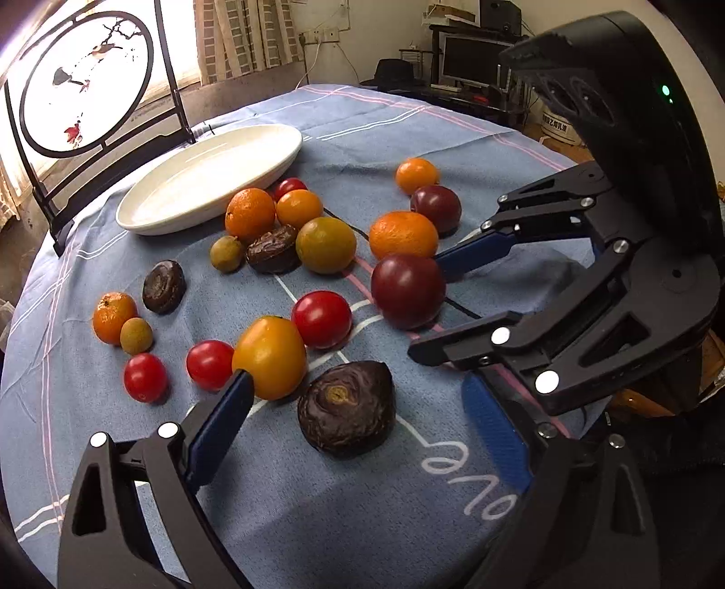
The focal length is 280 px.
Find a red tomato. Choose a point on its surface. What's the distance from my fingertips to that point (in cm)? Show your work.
Where the fingertips would meet: at (358, 370), depth ≈ 13.1 cm
Red tomato: at (321, 318), depth ≈ 13.7 cm
Forward = object depth − fingertip depth = 13.7 − 13.1 = 0.6 cm
Right of the fingertips ≈ -1.8 cm
Down from the fingertips ≈ -2.5 cm
Total distance = √(forward² + right² + down²) = √(0.6² + (-1.8)² + (-2.5)²) = 3.1 cm
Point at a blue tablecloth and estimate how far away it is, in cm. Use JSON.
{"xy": [316, 498], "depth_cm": 9.2}
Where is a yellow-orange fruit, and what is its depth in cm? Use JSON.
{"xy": [270, 356], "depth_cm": 11.5}
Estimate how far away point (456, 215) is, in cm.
19.0
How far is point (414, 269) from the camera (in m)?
0.134
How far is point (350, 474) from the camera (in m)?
0.099
